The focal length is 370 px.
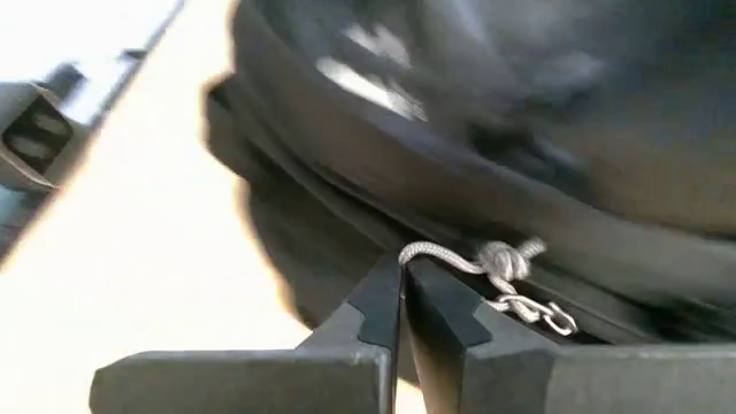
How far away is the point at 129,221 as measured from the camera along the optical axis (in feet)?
0.700

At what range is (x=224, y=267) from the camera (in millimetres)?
198

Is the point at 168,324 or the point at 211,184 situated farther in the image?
the point at 211,184

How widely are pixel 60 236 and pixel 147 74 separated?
145 mm

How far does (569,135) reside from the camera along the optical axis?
0.513 feet

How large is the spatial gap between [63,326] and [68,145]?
103 millimetres

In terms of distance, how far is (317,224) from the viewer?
194 millimetres

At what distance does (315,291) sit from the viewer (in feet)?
0.607

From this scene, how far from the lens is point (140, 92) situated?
0.904 ft

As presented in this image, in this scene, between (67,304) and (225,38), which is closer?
(67,304)

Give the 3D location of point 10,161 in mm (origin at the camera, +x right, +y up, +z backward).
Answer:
(-181, 24, -187)

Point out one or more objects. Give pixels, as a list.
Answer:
- metal slider (541,309)

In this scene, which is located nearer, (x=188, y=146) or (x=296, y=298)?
(x=296, y=298)

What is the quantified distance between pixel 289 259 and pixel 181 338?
6.3 centimetres

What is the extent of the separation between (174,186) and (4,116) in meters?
0.082

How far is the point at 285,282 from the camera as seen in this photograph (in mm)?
191

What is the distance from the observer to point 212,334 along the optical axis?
179 mm

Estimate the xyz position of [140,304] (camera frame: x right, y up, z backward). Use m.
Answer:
(-0.115, -0.048, -0.186)
